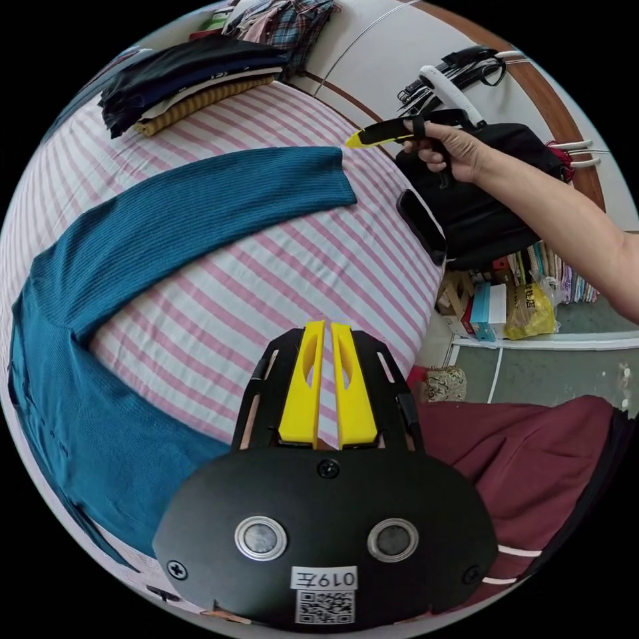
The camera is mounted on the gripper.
For point <467, 349> and point <375, 237>, which is farther from the camera?
1: point <375, 237> 2: point <467, 349>
2
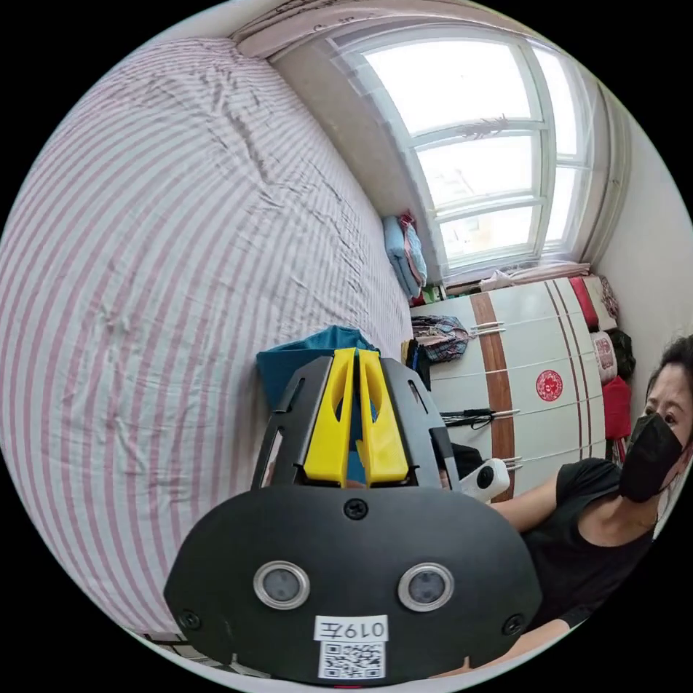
For point <453, 298> and point <455, 390>, which is farther from the camera?
1: point <455, 390> 2: point <453, 298>
2
